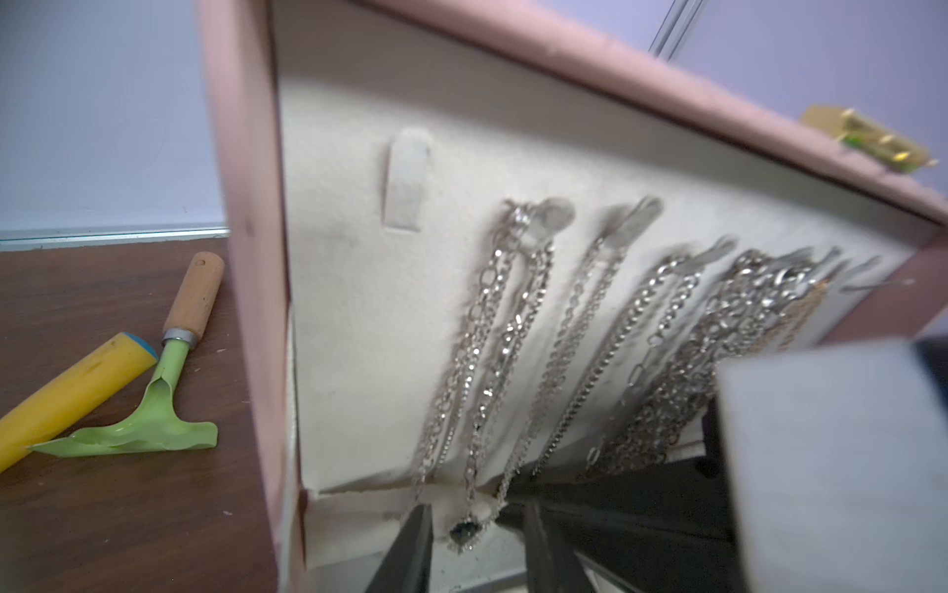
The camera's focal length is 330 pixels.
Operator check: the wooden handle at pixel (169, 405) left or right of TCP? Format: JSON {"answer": "left"}
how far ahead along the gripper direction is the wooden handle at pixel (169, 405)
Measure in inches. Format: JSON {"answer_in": 4.2}
